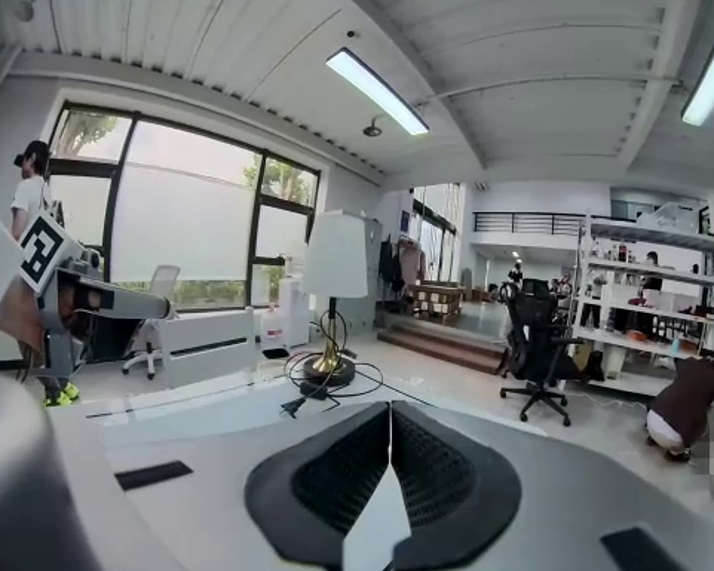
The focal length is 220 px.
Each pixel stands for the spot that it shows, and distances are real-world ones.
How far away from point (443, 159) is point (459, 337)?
2.77m

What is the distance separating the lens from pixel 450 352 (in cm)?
270.3

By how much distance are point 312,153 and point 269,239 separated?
1386 millimetres

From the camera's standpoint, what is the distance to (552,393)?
142.3 centimetres

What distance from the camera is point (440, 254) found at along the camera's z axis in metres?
4.75

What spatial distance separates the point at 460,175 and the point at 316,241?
3.41 metres

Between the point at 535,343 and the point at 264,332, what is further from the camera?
the point at 264,332

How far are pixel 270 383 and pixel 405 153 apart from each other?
3.60 m

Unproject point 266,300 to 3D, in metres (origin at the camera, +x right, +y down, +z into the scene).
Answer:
(-1.334, 0.211, 3.237)

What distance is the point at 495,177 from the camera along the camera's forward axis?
104.49 inches

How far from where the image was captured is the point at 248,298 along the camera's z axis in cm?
298.8

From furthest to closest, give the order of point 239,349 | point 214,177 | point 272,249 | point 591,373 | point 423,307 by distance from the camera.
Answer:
point 423,307 > point 272,249 > point 214,177 > point 591,373 > point 239,349

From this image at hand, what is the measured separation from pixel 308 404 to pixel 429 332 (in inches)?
120.44

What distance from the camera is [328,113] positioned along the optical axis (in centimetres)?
235.8

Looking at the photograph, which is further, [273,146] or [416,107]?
[273,146]

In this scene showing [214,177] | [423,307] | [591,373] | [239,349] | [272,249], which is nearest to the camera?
[239,349]

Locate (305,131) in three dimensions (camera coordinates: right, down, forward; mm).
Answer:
(-765, -2101, 2744)

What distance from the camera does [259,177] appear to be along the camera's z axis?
9.272 feet

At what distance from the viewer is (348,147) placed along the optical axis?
10.442ft

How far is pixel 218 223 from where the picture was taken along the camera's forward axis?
2.63m

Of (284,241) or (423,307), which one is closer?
(284,241)

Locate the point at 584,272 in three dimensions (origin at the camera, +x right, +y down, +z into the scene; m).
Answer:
(2.254, -0.155, 1.561)

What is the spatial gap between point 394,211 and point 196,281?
143.83 inches
